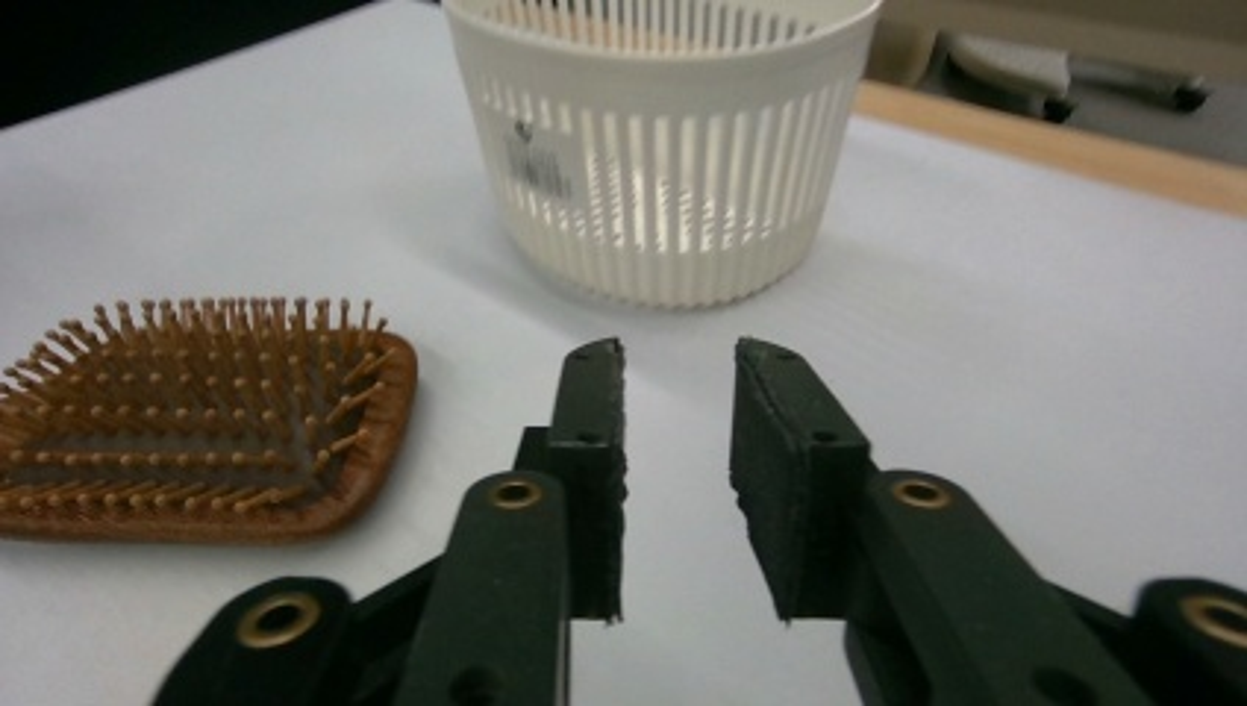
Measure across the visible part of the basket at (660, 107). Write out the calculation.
Physical size ≈ 13.0 cm
Opposite edges: (483, 152), (836, 152)
Size in pixels = 836 - 483 = 353 px
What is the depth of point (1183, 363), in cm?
22.2
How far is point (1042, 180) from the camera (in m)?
0.310
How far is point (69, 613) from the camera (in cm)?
17.5
